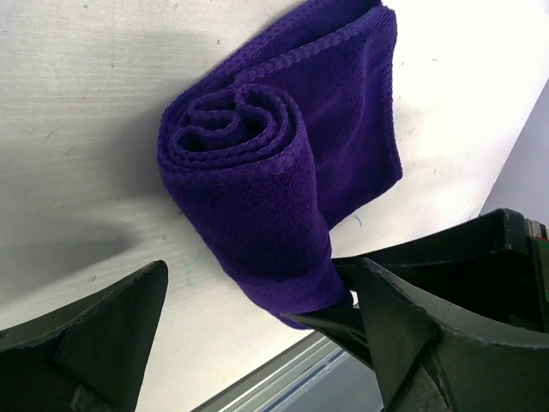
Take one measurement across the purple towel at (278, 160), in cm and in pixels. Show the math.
True span ≈ 13.7 cm
Edges: (274, 23), (284, 313)
Span in pixels = sqrt((284 - 274)^2 + (313 - 23)^2) = 290 px
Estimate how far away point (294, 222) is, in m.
0.127
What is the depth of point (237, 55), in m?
0.143
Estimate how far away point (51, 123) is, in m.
0.112
